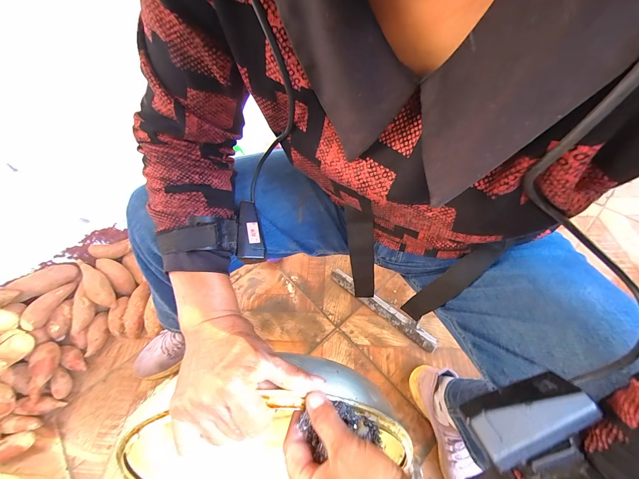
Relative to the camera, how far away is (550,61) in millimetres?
103

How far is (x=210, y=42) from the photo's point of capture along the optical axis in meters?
0.202

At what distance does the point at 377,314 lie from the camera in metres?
0.704

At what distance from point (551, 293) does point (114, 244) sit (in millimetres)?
952

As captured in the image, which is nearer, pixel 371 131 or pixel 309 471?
pixel 371 131

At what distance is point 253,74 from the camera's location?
7.97 inches

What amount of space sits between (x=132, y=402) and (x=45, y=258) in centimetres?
43.1

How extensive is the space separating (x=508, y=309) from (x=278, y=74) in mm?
320

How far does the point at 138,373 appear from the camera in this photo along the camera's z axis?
628 millimetres

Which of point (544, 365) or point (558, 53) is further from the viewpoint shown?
point (544, 365)

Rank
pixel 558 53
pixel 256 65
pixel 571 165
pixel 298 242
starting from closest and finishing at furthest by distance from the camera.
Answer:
1. pixel 558 53
2. pixel 571 165
3. pixel 256 65
4. pixel 298 242

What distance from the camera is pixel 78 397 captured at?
0.635 meters

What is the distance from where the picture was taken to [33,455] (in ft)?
1.899

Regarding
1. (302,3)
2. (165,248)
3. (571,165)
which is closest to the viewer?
(571,165)

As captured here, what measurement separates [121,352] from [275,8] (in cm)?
82.8

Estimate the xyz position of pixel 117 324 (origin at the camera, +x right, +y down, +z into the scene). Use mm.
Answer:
(-513, 216, 692)

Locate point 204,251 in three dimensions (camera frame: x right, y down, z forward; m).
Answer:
(-0.116, 0.012, 0.276)

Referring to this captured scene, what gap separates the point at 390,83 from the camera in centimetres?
16.0

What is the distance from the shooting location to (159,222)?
0.277 metres

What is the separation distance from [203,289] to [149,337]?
1.909 feet

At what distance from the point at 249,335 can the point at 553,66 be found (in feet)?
0.887

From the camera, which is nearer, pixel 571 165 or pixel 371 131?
pixel 571 165

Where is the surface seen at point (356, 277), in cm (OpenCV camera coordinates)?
(5.6, 5.7, 40.7)
